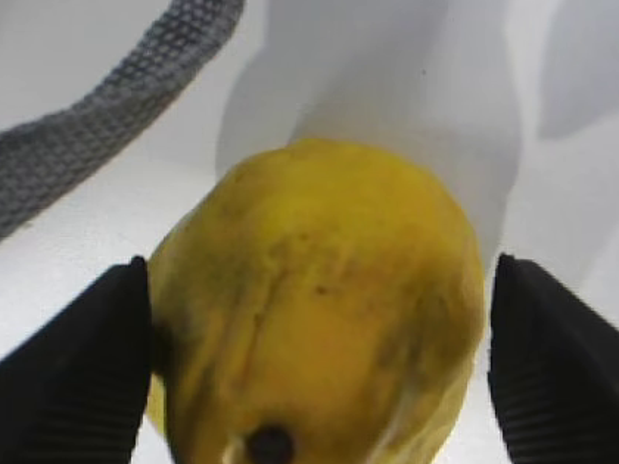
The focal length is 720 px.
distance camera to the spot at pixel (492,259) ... 16.7 cm.
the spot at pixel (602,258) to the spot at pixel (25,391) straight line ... 12.2 cm.
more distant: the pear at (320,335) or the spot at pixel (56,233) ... The spot at pixel (56,233).
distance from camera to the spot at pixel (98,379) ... 9.8 cm.
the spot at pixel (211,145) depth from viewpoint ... 18.2 cm.
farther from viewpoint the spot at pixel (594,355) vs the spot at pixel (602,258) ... The spot at pixel (602,258).
